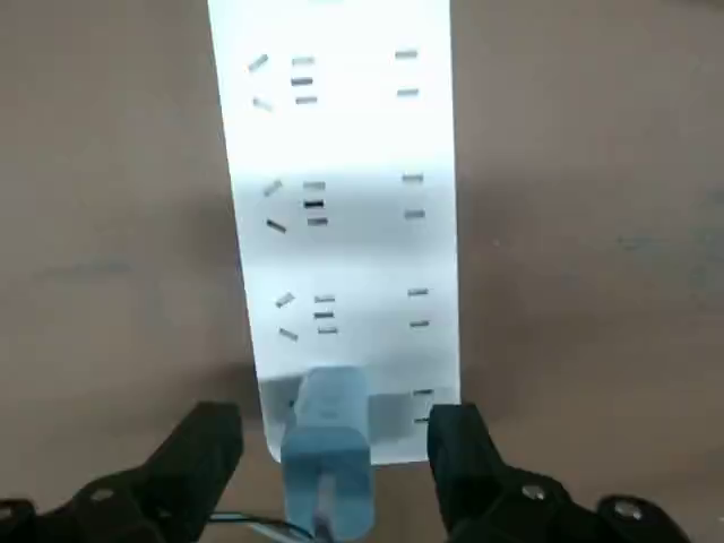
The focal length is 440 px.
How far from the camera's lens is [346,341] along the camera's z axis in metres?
0.17

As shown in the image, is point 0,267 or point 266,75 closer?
point 266,75

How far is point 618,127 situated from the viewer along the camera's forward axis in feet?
0.58

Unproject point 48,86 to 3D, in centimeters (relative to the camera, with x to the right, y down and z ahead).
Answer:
(-12.1, -7.2, 16.5)

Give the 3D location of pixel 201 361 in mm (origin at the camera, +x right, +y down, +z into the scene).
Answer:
(-72, 38, 192)

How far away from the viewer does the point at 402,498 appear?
0.695 feet

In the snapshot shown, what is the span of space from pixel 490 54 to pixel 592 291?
0.11m

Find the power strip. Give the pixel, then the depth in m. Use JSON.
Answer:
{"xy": [339, 205], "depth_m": 0.157}

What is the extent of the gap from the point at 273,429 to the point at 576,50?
191mm

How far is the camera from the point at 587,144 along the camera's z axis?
177 mm

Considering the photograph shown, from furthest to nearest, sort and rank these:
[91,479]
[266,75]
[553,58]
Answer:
[91,479] > [553,58] > [266,75]

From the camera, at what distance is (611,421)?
20.7 centimetres

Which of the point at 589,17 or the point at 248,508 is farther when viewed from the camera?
the point at 248,508

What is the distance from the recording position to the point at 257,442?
20.2 centimetres

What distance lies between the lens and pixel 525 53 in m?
0.17

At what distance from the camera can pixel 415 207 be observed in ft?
0.52

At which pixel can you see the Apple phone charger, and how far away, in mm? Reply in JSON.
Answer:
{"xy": [328, 448], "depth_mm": 132}

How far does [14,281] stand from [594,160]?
24.6 centimetres

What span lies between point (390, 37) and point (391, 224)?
0.06 metres
